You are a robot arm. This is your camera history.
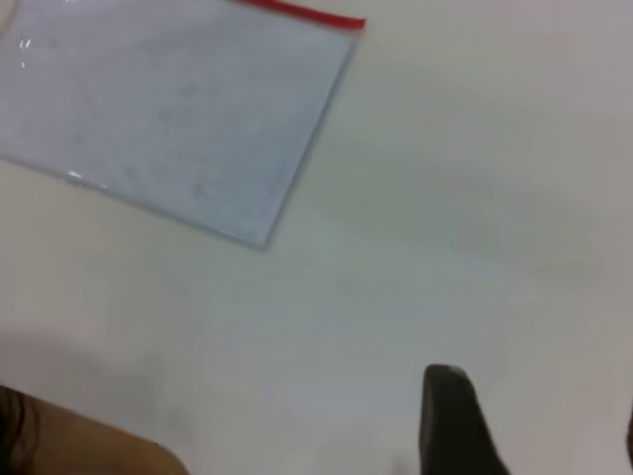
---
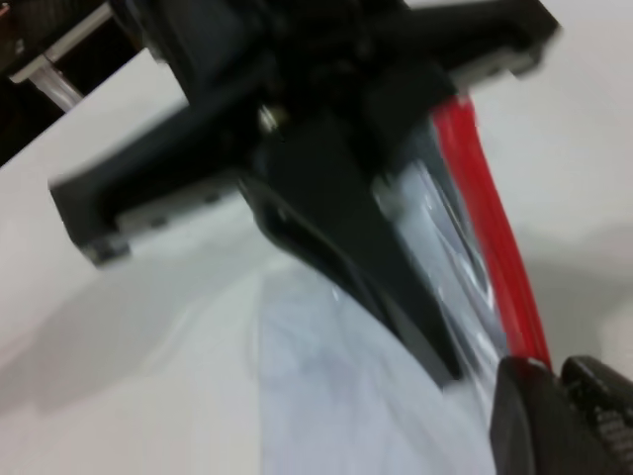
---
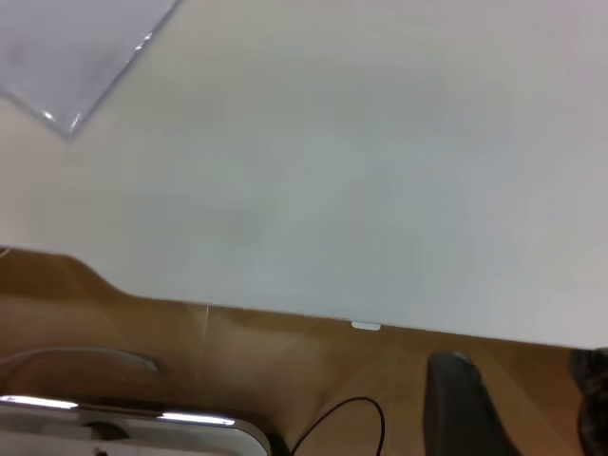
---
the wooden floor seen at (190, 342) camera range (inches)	47.5
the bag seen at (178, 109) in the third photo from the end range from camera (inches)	21.0
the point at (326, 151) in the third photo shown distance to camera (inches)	17.6
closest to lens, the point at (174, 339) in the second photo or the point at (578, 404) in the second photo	point at (578, 404) in the second photo
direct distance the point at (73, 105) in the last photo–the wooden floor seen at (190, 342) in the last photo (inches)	32.9
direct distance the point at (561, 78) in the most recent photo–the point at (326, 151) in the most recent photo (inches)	7.9
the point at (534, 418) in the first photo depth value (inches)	17.3
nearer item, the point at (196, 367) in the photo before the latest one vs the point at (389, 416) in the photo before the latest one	point at (389, 416) in the photo before the latest one
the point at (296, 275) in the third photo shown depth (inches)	17.1
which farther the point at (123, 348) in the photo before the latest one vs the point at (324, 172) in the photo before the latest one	point at (123, 348) in the photo before the latest one
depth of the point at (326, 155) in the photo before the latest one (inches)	5.7
